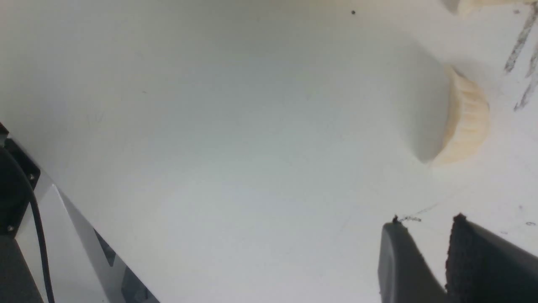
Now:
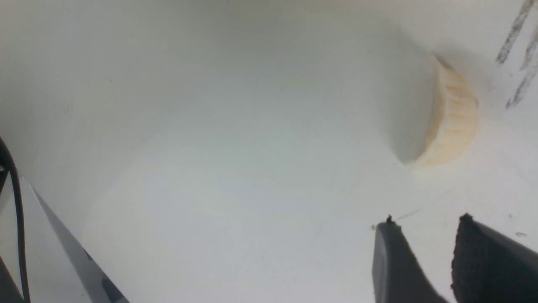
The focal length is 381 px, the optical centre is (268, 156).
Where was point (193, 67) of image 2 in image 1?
[224, 78]
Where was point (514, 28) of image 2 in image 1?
[519, 41]
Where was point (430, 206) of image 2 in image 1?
[447, 200]
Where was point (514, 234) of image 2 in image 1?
[524, 223]
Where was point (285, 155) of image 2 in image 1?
[310, 157]
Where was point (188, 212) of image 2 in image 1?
[216, 212]
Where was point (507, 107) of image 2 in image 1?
[514, 109]
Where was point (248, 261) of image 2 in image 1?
[275, 256]
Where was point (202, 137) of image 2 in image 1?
[232, 142]
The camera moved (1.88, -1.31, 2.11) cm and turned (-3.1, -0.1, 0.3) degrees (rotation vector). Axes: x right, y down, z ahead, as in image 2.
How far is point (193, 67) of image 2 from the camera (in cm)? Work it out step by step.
Match in image 1: (224, 78)
Lens distortion: small
Corrected for the turn = (224, 78) rotated by (3.1, 0.1, -0.3) degrees = (224, 57)
Disparity in x = 224 − 193 = 31 px
Pixels from centre = 224 − 268 = -44 px
Depth = (focal length × move right − pixels from centre × move ahead) / disparity = (381 × 1.88 − (-44) × 2.11) / 31 = (716.28 − (-92.84)) / 31 = 809.12 / 31 = 26.1 cm
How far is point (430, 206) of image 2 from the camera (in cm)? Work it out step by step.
Match in image 1: (447, 200)
Lens distortion: small
Corrected for the turn = (447, 200) rotated by (3.1, 0.1, -0.3) degrees = (447, 178)
Disparity in y = 178 − 206 = -28 px
Pixels from centre = 178 − 156 = 22 px
Depth = (focal length × move down − pixels from centre × move ahead) / disparity = (381 × (-1.31) − 22 × 2.11) / (-28) = (-499.11 − 46.42) / (-28) = -545.53 / (-28) = 19.5 cm
